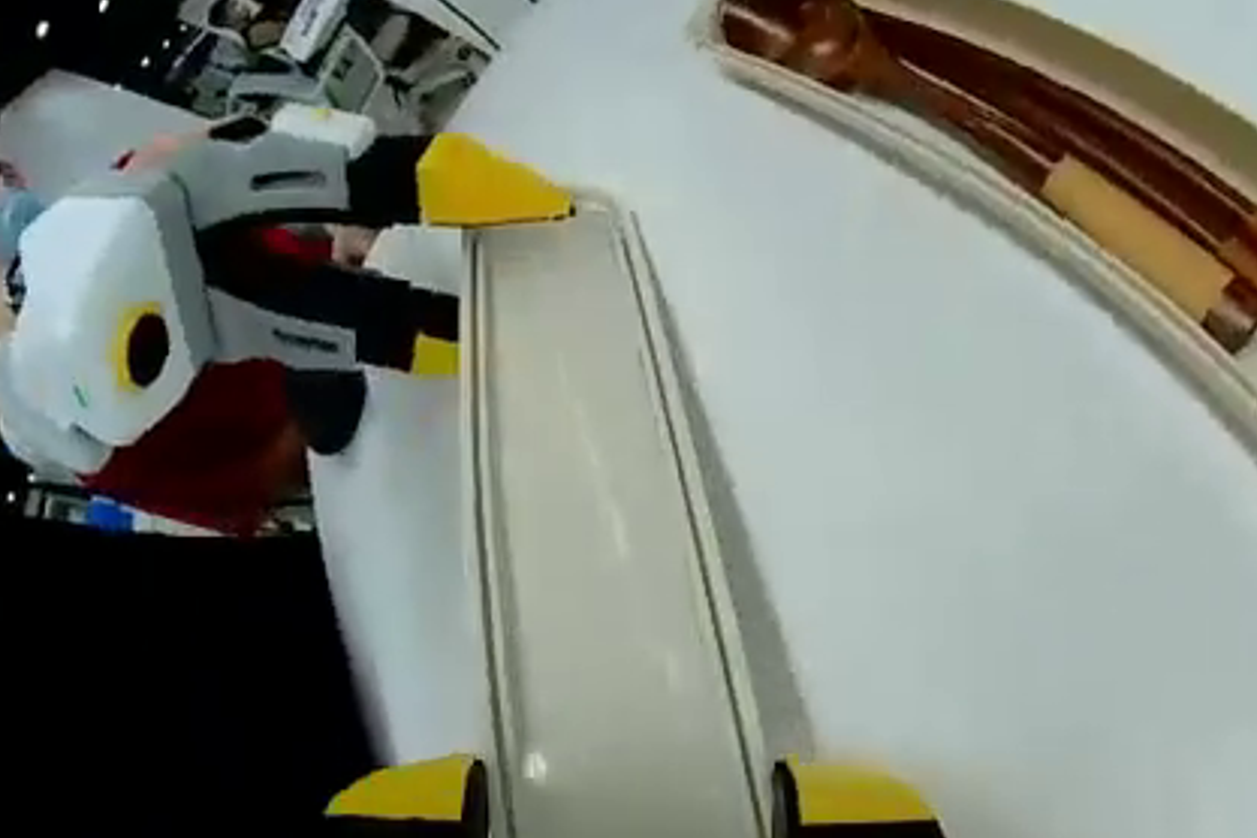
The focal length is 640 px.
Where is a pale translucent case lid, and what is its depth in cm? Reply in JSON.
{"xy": [625, 734], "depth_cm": 12.0}
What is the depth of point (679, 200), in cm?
19.4
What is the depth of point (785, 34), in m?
0.15
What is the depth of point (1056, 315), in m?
0.11
